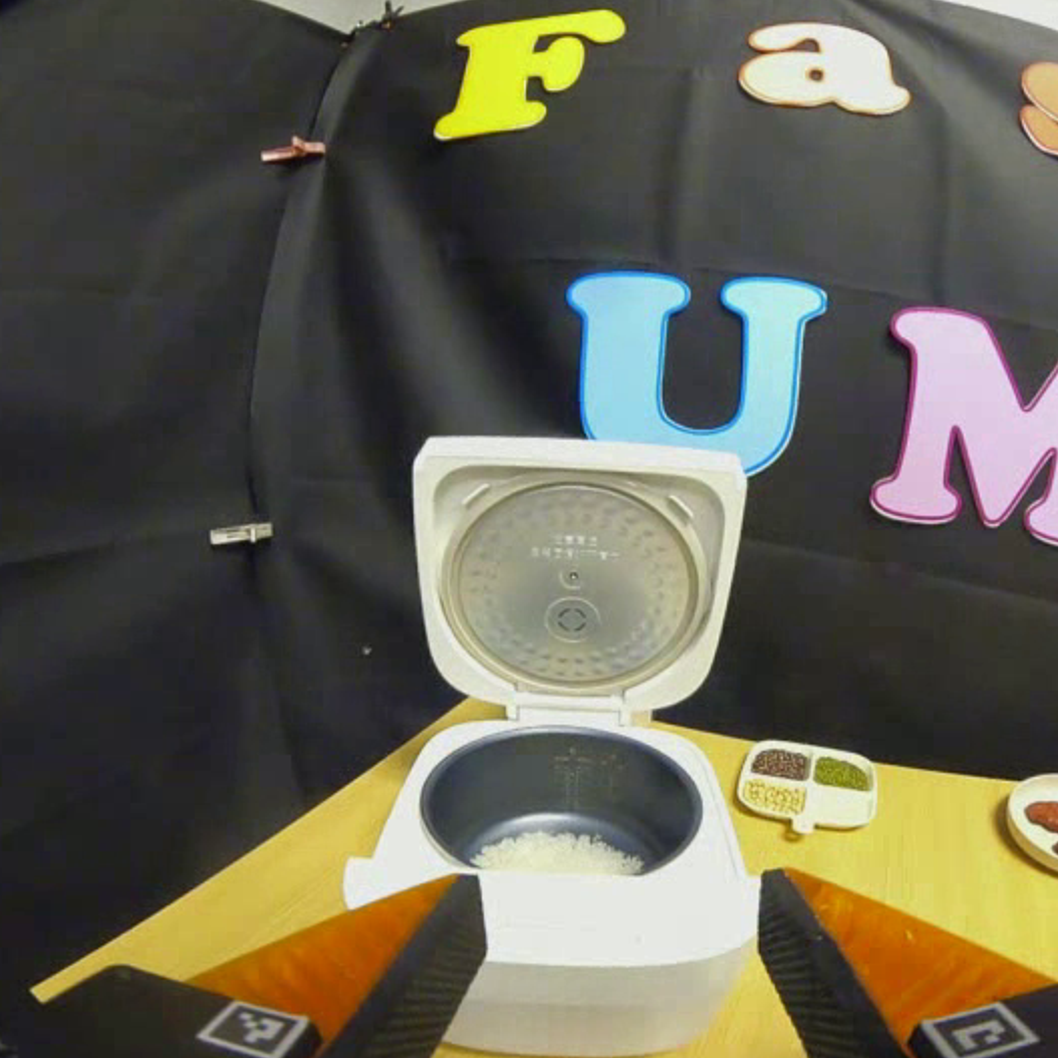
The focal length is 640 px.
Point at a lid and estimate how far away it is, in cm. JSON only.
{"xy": [573, 531], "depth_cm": 46.5}
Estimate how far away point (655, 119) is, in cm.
63.9
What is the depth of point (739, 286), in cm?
69.9
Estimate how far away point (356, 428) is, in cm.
88.1
